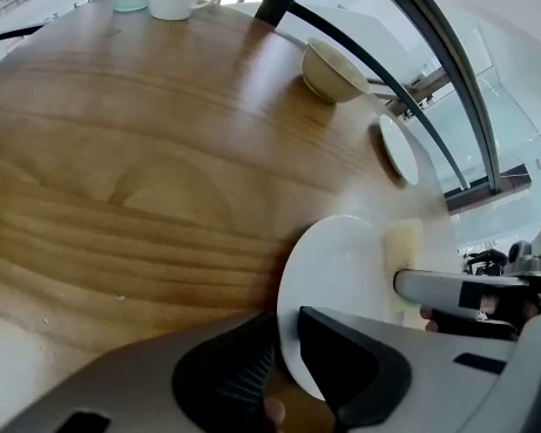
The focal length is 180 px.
- the white plate located at 342,265 camera distance: 13.5 centimetres.
- pixel 270,107 depth estimate: 16.4 centimetres.
- pixel 376,97 camera depth: 36.9 centimetres.
- camera-to-pixel 373,208 distance: 18.9 centimetres.
- estimated depth of pixel 366,202: 18.6 centimetres.
- pixel 322,305 camera depth: 11.9 centimetres.
